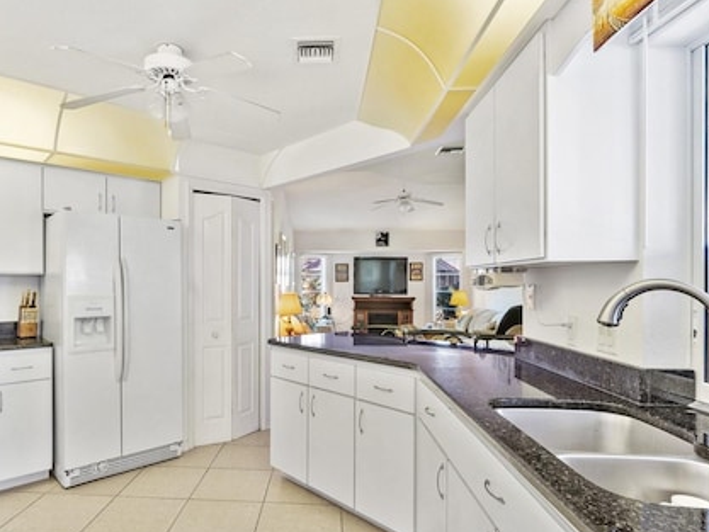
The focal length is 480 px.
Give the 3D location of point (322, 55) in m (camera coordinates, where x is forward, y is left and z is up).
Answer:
(2.45, 0.18, 1.05)

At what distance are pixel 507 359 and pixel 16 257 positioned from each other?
10.3 ft

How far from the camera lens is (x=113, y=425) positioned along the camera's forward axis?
9.89 ft

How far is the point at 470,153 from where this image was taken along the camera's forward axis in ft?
8.60

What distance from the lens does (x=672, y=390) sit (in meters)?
1.73

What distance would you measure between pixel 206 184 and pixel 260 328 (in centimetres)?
133

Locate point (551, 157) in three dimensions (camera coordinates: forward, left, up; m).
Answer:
(1.87, -0.69, 0.39)

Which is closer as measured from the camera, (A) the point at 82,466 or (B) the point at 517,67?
(B) the point at 517,67

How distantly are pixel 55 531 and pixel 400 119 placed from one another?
10.0 feet

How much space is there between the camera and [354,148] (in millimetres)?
3622

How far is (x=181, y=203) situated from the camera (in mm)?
3635

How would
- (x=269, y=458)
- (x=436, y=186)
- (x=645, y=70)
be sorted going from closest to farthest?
(x=645, y=70) → (x=269, y=458) → (x=436, y=186)

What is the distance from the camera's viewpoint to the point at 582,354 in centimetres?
209

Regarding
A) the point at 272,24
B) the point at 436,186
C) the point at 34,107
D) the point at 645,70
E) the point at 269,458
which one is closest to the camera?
the point at 645,70

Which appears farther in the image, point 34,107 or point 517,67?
point 34,107

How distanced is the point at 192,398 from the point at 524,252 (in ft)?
9.11

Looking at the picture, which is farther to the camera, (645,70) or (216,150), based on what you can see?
(216,150)

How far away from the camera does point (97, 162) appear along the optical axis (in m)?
3.26

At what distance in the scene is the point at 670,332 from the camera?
178 centimetres

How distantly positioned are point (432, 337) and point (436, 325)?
457 centimetres

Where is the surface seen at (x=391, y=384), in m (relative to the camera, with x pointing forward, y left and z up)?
(2.43, -0.17, -0.59)

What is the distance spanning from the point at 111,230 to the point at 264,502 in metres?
1.99

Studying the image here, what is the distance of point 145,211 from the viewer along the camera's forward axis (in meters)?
3.69
